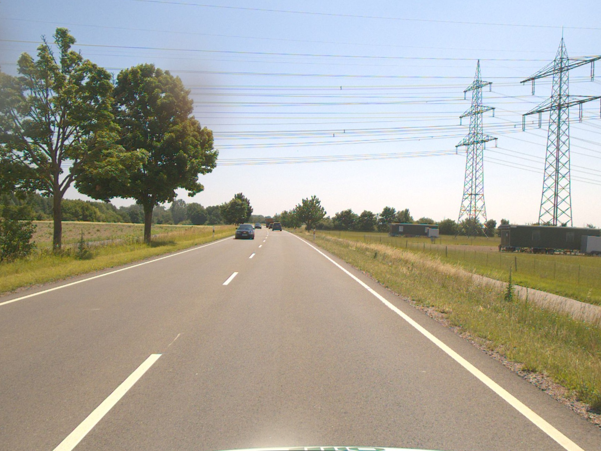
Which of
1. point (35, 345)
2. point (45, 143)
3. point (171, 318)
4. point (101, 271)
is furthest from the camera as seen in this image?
point (45, 143)

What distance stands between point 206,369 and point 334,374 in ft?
4.44

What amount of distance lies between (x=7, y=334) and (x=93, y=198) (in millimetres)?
35033

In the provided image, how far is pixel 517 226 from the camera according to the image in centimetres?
7804

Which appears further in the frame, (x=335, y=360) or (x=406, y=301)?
(x=406, y=301)

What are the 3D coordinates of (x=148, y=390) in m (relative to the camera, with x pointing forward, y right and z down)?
(5.70, -1.43, 1.47)

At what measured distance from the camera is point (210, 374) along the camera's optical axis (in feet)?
20.3

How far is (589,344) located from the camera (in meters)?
8.79

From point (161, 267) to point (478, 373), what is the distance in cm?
1541

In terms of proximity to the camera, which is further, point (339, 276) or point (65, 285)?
point (339, 276)

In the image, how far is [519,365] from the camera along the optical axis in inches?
272

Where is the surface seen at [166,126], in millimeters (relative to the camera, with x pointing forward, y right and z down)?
(40168, -8883, -6242)

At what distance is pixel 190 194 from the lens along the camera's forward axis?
138ft

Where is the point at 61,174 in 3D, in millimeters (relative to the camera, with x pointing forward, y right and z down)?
(23808, -9384, -1893)

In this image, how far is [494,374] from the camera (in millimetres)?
6326

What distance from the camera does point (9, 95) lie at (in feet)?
70.2

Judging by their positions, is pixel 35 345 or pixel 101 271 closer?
pixel 35 345

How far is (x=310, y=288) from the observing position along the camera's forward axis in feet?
47.1

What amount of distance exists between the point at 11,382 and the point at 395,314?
6.42 m

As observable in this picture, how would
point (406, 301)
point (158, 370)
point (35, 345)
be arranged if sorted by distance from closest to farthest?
1. point (158, 370)
2. point (35, 345)
3. point (406, 301)

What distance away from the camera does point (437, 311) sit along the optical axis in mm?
11167

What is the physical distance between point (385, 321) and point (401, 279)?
757cm

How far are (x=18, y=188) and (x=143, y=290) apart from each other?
44.2 feet
